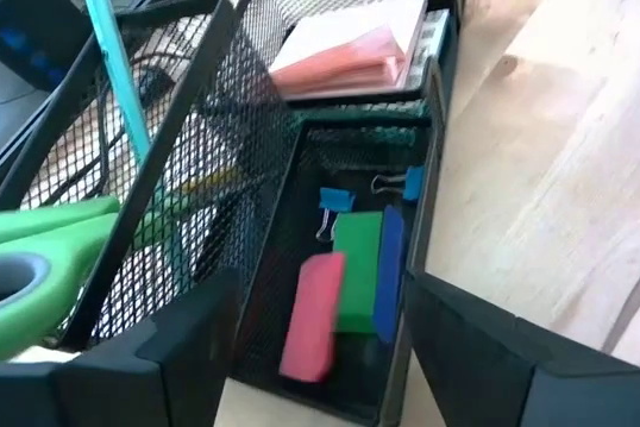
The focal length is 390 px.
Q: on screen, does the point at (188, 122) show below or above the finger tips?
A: In the photo, the point at (188, 122) is above the finger tips.
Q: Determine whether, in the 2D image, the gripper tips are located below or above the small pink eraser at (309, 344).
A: In the 2D image, the gripper tips are above the small pink eraser at (309, 344).
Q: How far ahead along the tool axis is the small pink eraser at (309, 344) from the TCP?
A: 2 centimetres in the pointing direction.
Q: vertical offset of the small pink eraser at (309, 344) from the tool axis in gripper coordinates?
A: Move 4 centimetres down.
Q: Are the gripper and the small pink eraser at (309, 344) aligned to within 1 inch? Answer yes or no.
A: no
